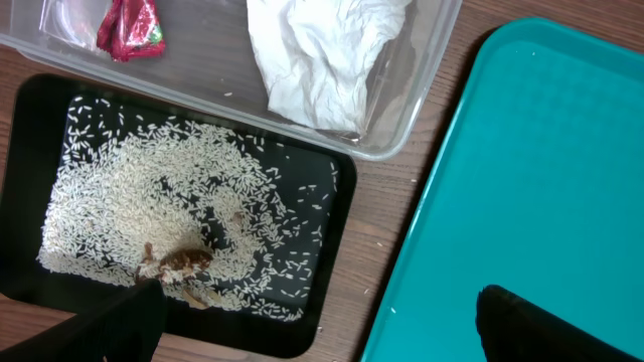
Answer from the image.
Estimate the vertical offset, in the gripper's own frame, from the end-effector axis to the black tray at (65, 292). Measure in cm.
Down: 15.5 centimetres.

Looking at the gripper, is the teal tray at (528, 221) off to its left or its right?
Right.

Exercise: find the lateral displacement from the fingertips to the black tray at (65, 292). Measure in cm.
Left: 24.1 centimetres.

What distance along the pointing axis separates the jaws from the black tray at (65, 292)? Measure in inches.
~6.1 inches.

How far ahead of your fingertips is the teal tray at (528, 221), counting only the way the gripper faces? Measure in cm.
~19.1 centimetres.

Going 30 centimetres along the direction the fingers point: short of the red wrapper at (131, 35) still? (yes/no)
No.

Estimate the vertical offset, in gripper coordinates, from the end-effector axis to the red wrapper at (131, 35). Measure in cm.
Up: 6.3 centimetres.

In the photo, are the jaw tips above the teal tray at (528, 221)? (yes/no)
No.

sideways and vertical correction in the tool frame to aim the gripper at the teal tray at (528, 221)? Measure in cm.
Right: 19.7 centimetres, down: 9.8 centimetres.

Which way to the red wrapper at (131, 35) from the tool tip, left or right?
Left.

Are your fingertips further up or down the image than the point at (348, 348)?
Up.

